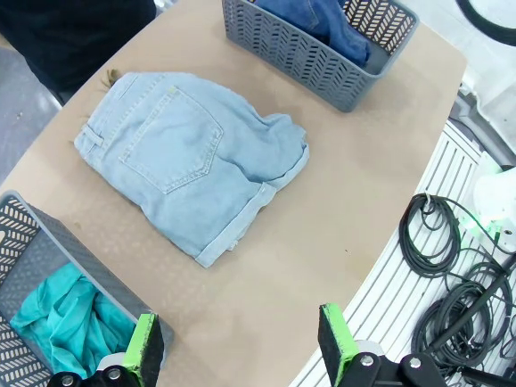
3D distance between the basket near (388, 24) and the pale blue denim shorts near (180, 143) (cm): 45.7
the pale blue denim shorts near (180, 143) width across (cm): 20.8
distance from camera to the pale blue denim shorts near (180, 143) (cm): 41.5
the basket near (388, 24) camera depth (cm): 48.3
